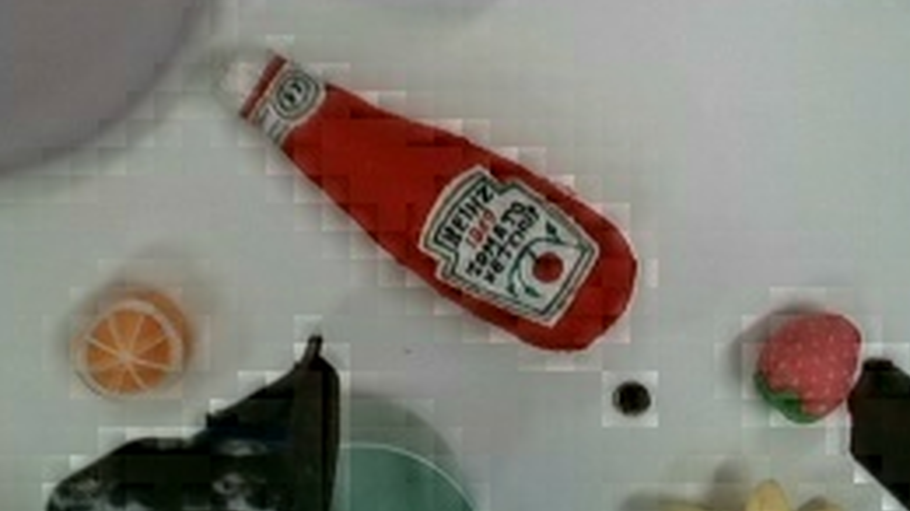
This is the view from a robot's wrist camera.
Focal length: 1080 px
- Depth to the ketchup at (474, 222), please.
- It's roughly 470 millimeters from the lens.
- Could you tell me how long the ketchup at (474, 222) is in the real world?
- It's about 206 millimeters long.
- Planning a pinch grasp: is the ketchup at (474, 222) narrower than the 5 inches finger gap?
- yes
